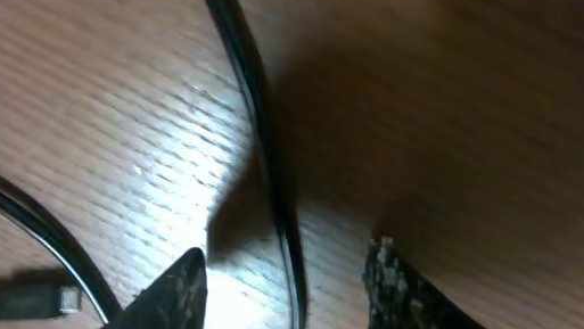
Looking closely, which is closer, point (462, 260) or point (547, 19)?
point (547, 19)

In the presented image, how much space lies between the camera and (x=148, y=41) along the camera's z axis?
0.295ft

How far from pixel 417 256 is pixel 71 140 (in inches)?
3.98

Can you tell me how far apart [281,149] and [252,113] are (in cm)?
1.2

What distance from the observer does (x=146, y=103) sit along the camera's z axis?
9.5 centimetres

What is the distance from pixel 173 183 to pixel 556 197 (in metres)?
0.10

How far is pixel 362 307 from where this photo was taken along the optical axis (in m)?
0.11

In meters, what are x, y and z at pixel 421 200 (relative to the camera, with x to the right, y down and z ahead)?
(0.033, 0.009, 0.097)

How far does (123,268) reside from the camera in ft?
0.37

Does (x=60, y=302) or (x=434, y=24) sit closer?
(x=434, y=24)

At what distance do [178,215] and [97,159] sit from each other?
0.091 feet

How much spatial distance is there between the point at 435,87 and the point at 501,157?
0.02 m

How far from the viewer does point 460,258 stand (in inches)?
3.97

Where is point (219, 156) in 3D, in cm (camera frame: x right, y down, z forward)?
(-2.0, -0.2, 9.8)

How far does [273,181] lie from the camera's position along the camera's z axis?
0.10 meters

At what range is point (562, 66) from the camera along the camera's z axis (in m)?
0.08

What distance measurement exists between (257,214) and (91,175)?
0.162ft

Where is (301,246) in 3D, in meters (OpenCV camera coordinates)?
(0.002, 0.023, 0.105)

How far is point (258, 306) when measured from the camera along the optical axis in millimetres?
113

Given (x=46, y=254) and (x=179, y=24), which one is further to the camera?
(x=46, y=254)

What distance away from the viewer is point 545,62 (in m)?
0.08
